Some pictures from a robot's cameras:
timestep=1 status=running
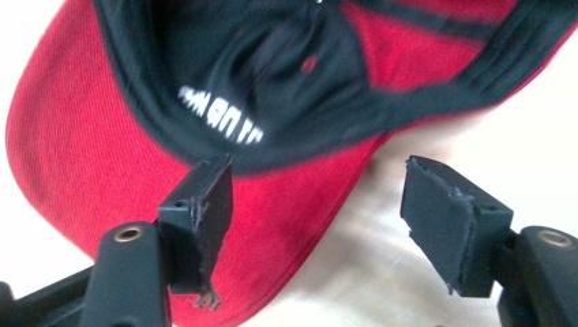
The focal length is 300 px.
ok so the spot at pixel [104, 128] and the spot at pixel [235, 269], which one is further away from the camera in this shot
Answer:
The spot at pixel [104, 128].
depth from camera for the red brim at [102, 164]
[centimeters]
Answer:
21.1 cm.
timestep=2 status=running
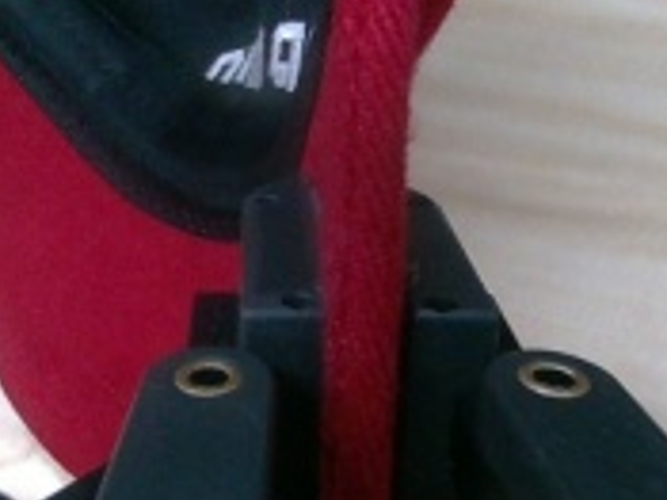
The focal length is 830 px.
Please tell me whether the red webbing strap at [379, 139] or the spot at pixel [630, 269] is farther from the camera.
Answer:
The spot at pixel [630, 269].
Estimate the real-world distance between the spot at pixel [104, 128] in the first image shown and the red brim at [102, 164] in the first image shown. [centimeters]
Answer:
2.8 cm.
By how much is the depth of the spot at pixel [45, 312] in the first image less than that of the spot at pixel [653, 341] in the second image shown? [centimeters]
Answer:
15.9 cm.
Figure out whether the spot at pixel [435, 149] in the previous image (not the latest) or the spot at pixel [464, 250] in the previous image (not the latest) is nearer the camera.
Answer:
The spot at pixel [464, 250] in the previous image (not the latest).
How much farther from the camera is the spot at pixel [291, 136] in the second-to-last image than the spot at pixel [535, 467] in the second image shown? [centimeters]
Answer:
11.7 cm.
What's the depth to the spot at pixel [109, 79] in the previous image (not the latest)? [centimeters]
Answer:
22.6 cm.
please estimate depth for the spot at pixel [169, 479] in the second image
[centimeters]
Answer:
6.1 cm.
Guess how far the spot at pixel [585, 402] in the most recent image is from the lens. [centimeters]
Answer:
7.2 cm.
